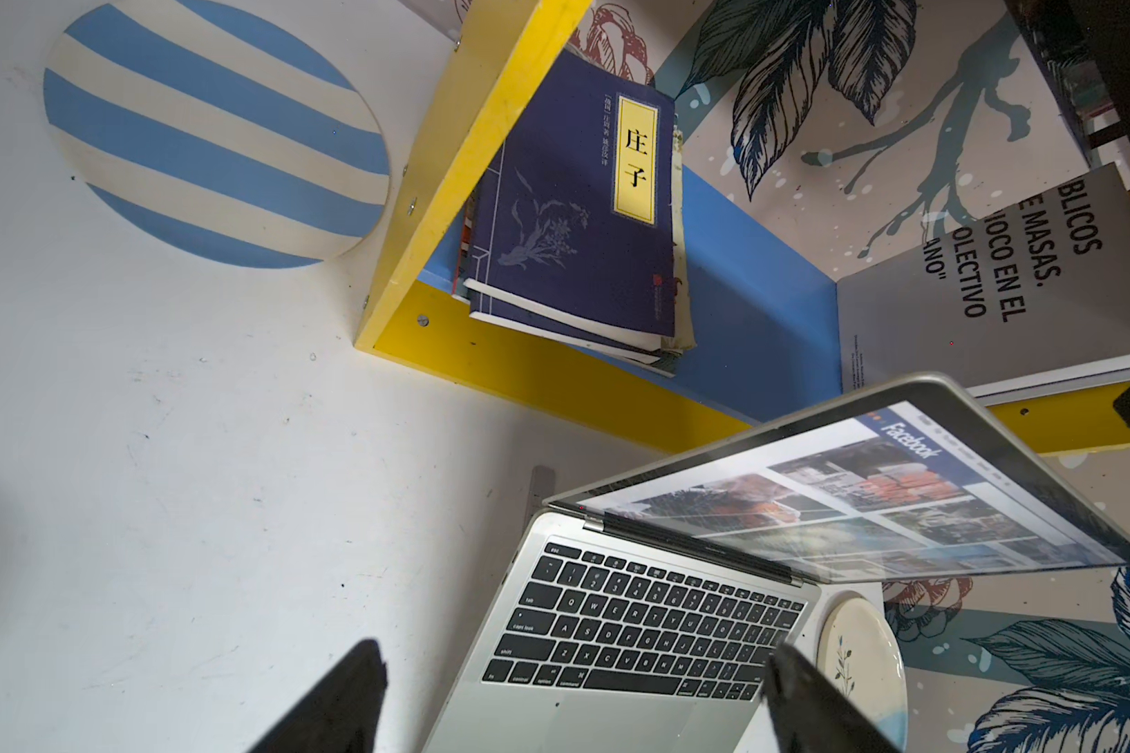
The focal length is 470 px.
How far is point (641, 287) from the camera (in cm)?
29.5
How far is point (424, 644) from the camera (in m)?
0.346
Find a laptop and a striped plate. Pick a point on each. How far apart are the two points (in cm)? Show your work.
Laptop: pixel (668, 570), depth ≈ 33.7 cm
Striped plate: pixel (222, 136), depth ≈ 34.2 cm
Offset across the image ≈ 44.2 cm
Depth offset = 34.2 − 33.7 = 0.5 cm
Distance = √(offset across the image² + depth offset²) = √(44.2² + 0.5²) = 44.2 cm
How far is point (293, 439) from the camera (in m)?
0.328
